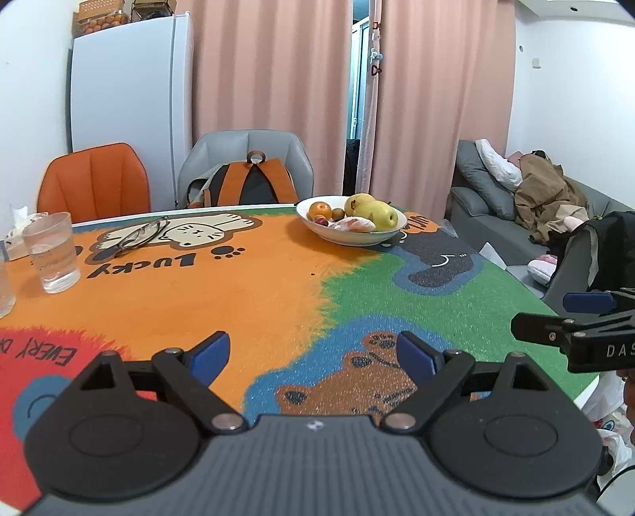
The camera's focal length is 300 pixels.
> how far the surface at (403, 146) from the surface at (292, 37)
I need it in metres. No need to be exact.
0.99 metres
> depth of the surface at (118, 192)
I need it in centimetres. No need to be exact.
93 centimetres
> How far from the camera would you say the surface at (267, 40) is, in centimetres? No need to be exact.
128 centimetres
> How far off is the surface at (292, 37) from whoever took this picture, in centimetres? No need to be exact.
131 centimetres
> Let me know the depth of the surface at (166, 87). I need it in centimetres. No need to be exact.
92 centimetres
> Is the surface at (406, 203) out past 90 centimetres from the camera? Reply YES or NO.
YES
